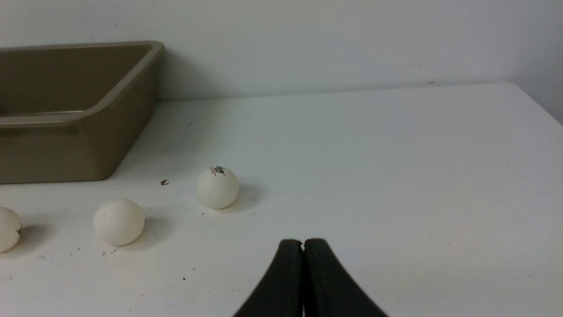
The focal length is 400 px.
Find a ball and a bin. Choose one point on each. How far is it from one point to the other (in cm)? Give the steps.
Ball: at (217, 187), depth ≈ 35.6 cm
Bin: at (66, 150), depth ≈ 39.2 cm
Difference in the image plane ≈ 15.8 cm
Depth difference = 39.2 - 35.6 = 3.6 cm
Straight-line distance = √(difference in the image plane² + depth difference²) = √(15.8² + 3.6²) = 16.2 cm
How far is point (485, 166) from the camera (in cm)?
41.0
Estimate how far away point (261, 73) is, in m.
0.575
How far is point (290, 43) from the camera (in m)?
0.550
